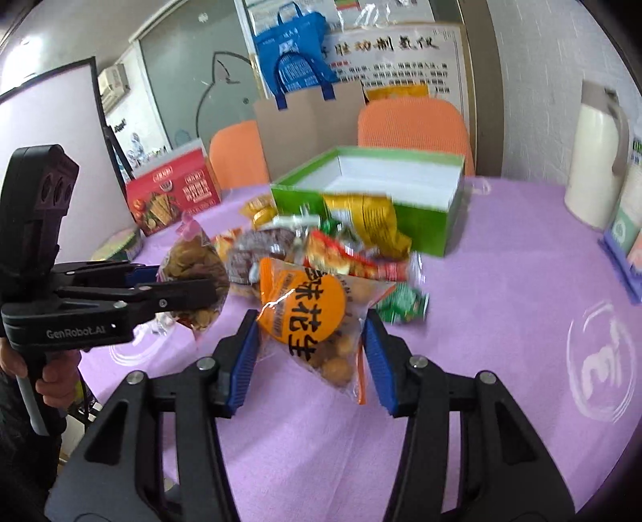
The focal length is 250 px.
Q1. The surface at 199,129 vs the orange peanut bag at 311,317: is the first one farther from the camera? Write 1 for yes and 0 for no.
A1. 1

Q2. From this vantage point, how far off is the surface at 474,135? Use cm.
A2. Depth: 81.1 cm.

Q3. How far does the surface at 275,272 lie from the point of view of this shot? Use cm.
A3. The surface at 275,272 sits about 12.2 cm away.

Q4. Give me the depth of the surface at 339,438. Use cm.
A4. I'd estimate 14.8 cm.

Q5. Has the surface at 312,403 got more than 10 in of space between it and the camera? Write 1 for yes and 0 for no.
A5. 0

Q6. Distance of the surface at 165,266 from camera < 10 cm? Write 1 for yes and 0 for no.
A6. 0

